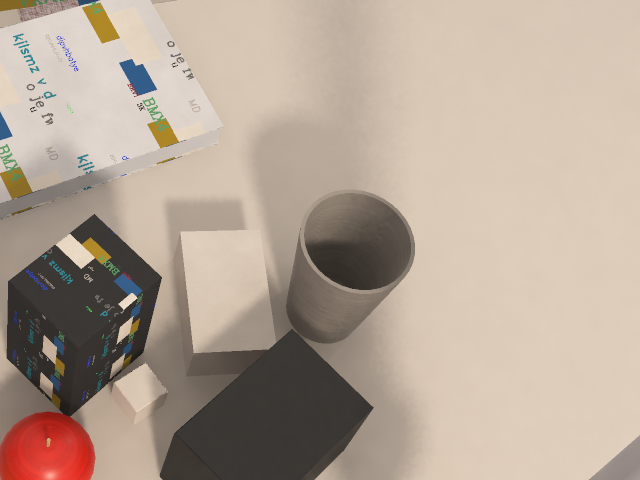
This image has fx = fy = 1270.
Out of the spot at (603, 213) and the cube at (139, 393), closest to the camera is the cube at (139, 393).
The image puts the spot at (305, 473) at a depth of 84.0 cm.
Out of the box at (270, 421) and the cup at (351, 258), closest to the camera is the box.
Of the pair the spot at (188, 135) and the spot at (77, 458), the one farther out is the spot at (188, 135).
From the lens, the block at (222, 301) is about 93.9 cm away.
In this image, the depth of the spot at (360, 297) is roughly 89.4 cm.
